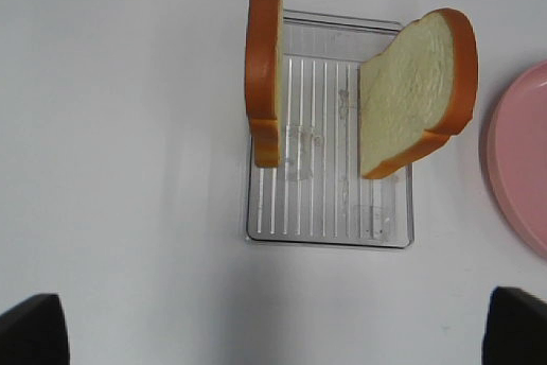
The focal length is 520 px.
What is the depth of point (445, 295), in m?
0.45
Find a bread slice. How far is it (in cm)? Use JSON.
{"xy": [420, 85], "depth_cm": 38.0}
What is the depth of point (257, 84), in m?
0.34
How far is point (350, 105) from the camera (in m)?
0.48
